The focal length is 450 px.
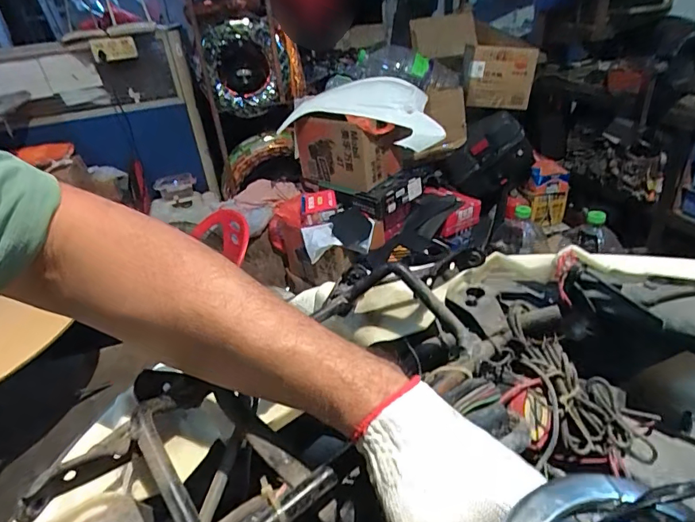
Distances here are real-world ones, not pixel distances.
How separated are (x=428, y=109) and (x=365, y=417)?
1.957 meters

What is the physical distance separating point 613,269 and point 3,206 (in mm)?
431

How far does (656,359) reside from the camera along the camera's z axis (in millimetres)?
385

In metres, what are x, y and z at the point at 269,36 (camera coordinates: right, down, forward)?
(-0.390, -1.115, 2.252)

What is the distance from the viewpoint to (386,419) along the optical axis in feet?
0.804

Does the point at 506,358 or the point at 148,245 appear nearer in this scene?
the point at 148,245

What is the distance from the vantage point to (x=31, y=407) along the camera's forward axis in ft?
6.010

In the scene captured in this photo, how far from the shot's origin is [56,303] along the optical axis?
0.946 ft

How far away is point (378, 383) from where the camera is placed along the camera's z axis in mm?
257

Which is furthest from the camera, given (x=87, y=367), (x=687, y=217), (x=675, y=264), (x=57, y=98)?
(x=57, y=98)

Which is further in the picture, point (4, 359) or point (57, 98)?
point (57, 98)

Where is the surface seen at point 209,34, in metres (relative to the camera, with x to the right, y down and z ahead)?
(-0.648, -1.062, 2.125)

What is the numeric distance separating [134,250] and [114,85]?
7.842 ft

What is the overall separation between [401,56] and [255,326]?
2.542 m

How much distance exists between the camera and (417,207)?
83.28 inches

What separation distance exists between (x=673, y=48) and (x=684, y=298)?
1861 millimetres

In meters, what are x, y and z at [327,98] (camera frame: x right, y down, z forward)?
(-0.082, -0.656, 1.827)

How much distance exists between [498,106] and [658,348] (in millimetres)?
2156

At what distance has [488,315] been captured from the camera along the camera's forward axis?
1.212 feet

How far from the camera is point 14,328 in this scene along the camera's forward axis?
3.770 ft

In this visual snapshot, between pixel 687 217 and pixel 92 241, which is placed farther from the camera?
pixel 687 217

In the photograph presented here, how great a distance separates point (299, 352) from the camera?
0.260 meters

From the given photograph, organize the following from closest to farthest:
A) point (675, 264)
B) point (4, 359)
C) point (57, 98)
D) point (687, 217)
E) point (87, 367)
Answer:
point (675, 264), point (4, 359), point (687, 217), point (87, 367), point (57, 98)
